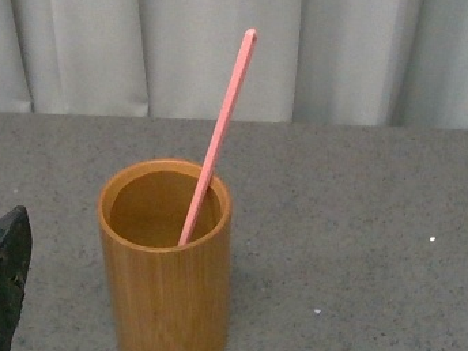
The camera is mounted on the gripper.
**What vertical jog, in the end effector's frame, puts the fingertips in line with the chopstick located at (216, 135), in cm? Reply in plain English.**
The up/down offset of the chopstick located at (216, 135) from the tool axis, in the end effector's frame, is 11.9 cm down.

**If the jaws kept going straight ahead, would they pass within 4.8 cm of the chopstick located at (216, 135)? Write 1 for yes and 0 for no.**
0

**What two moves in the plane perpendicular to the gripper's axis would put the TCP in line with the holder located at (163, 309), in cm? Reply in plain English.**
To line the gripper up with the holder located at (163, 309) in its own frame, it should move 2.8 cm to the left and 19.9 cm down.

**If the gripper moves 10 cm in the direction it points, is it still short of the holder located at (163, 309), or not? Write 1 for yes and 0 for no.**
1

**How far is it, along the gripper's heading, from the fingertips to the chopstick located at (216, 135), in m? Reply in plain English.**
The gripper's remaining advance to be level with the chopstick located at (216, 135) is 0.206 m.

